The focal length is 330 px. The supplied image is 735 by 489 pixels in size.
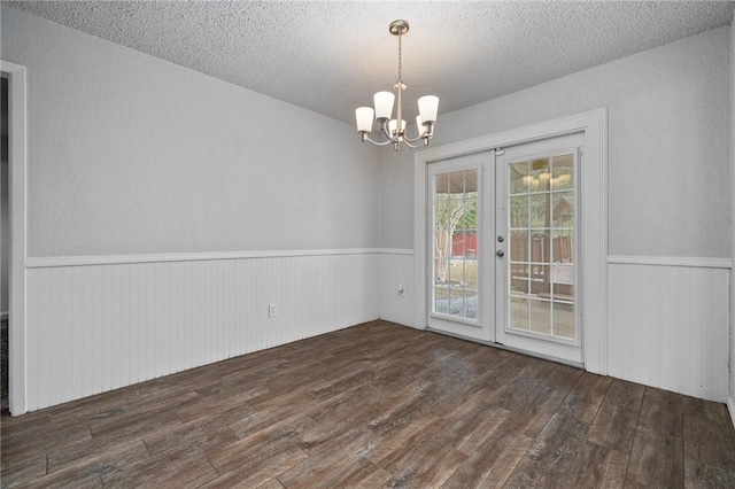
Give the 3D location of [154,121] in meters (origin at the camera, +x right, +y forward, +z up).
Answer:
(-1.63, 2.56, 0.95)

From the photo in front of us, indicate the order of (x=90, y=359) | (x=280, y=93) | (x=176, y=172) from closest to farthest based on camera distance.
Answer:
(x=90, y=359) → (x=176, y=172) → (x=280, y=93)

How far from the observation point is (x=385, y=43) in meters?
2.33

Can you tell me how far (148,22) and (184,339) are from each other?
2271 mm

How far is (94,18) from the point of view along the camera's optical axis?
211cm

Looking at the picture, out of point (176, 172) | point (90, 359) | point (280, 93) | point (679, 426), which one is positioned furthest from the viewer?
point (280, 93)

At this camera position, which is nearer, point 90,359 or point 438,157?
point 90,359

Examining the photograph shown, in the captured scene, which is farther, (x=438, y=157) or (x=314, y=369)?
(x=438, y=157)

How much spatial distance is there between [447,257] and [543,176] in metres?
1.26

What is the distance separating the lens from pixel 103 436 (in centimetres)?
180

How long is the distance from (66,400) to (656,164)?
4362 millimetres

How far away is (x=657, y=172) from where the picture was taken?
2418 mm

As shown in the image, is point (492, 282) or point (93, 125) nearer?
point (93, 125)

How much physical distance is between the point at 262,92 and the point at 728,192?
366 cm

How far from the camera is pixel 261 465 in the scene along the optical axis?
61.7 inches

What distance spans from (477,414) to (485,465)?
0.46 meters

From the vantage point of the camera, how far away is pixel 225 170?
2.96 metres

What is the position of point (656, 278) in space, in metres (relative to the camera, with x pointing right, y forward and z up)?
(2.09, 2.42, -0.25)

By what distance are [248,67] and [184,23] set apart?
1.93 ft

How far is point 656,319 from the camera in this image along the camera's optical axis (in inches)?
95.0

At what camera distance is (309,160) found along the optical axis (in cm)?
361

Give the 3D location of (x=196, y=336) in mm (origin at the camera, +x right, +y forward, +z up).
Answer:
(-1421, 2781, -770)

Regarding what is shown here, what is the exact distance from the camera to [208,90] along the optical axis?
2842mm
